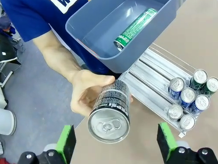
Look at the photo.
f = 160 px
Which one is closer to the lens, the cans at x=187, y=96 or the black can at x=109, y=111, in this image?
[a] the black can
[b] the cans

a

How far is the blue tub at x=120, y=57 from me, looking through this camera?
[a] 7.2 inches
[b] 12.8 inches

b

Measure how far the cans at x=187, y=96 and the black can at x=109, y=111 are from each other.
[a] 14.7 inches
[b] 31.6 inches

a

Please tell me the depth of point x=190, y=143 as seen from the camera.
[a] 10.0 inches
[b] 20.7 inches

b

